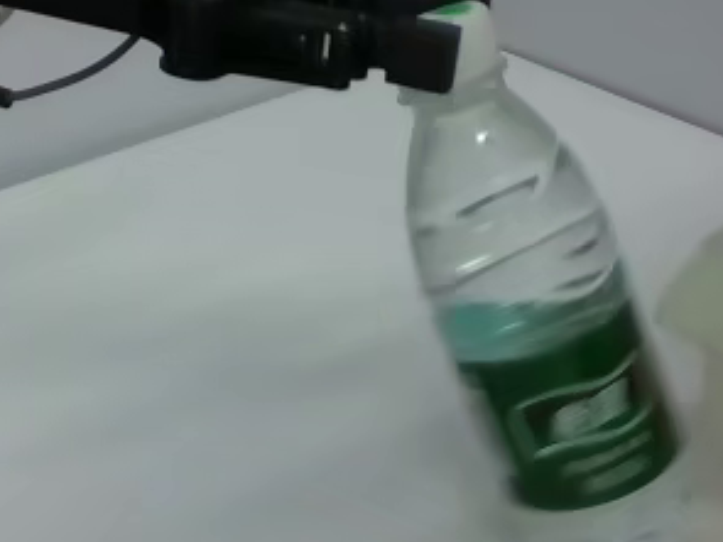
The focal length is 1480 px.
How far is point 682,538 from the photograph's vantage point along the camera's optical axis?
48.5 centimetres

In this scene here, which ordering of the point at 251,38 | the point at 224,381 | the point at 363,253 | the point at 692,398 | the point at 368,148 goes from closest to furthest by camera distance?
the point at 251,38
the point at 692,398
the point at 224,381
the point at 363,253
the point at 368,148

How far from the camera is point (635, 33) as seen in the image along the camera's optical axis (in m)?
0.819

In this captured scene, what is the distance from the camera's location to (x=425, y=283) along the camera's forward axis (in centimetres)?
44.0

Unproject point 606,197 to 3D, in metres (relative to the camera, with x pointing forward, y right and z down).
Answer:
(0.738, 0.121, -0.036)

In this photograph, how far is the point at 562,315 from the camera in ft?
1.403

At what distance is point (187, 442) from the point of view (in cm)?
59.5

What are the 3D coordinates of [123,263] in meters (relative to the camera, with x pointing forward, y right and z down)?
(0.762, -0.123, -0.004)

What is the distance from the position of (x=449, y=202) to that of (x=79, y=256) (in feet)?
1.299

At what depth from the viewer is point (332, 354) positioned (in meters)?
0.640

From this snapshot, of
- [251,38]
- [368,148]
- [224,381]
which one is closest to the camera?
[251,38]

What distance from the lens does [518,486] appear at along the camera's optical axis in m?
0.456

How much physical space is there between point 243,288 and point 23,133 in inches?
9.99

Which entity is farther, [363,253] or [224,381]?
[363,253]

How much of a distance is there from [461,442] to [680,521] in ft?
0.352

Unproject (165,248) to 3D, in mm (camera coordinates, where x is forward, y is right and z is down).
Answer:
(770, -102, -12)

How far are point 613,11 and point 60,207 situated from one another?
1.085ft

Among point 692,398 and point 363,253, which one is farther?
point 363,253

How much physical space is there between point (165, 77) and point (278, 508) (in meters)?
0.443

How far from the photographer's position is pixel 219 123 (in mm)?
933

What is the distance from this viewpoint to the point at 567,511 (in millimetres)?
454

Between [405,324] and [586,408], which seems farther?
[405,324]

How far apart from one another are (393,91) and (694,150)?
22.8 centimetres
